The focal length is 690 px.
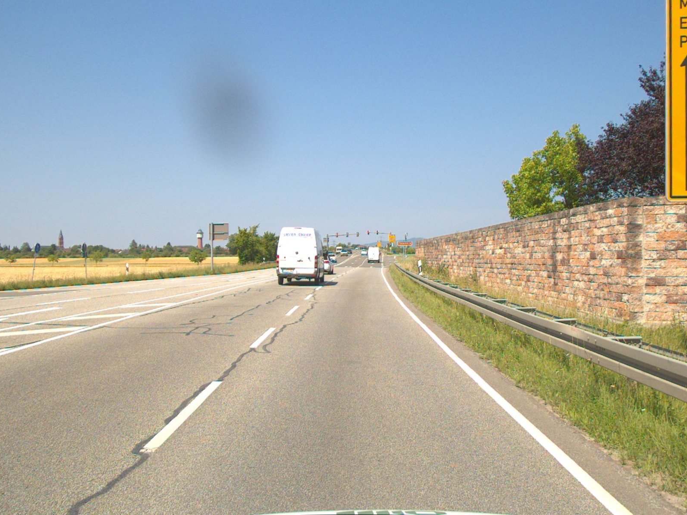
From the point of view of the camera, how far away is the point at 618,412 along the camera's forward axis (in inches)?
249

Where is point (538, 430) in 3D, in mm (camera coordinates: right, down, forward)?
(1746, 1480, 6201)

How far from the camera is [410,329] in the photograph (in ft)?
47.8

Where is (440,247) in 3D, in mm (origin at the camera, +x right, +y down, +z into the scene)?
(4980, -492, 35538)

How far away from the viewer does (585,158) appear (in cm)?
1904

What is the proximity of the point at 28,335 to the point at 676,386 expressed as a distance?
1099 cm

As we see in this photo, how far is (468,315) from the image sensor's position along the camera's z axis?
15.2 metres

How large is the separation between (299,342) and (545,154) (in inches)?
515

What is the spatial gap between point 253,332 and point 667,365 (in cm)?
896

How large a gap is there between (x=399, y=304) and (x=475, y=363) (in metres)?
11.9

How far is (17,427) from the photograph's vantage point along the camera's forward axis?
6.03 metres

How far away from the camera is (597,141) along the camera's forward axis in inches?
764

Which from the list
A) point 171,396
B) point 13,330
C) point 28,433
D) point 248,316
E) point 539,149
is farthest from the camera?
point 539,149

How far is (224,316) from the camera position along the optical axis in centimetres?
1686

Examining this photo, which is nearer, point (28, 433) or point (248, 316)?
point (28, 433)

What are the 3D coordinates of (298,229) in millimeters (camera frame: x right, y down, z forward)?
(-2058, -1215, 31653)

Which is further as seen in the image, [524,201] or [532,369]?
[524,201]

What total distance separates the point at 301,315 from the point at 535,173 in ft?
29.5

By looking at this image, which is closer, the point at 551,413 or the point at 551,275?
the point at 551,413

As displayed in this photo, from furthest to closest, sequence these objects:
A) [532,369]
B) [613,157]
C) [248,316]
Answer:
[613,157], [248,316], [532,369]

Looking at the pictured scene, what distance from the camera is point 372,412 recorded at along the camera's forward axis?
22.4 feet

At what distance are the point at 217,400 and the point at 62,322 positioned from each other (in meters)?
8.82

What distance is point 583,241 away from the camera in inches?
588
